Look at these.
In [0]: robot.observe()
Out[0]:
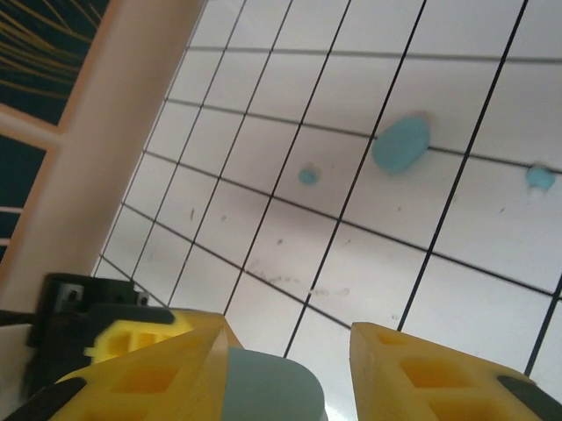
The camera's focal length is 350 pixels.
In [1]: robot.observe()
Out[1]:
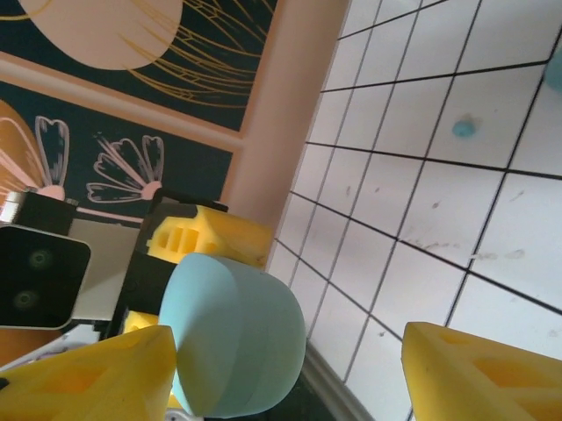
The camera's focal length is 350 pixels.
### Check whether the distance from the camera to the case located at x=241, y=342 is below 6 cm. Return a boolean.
false

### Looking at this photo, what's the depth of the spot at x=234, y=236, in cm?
13.2

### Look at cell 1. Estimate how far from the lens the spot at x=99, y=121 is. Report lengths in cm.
60.4

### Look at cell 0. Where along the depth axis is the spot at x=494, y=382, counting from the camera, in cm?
6.0

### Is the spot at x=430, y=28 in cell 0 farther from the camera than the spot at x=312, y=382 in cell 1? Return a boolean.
false

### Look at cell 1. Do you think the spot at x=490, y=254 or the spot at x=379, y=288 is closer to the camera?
spot at x=490, y=254

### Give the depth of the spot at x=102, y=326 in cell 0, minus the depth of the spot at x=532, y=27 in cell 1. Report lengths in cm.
-17.8

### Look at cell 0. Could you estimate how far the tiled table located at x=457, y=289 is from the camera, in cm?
30.9

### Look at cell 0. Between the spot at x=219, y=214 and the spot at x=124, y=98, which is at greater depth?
spot at x=124, y=98

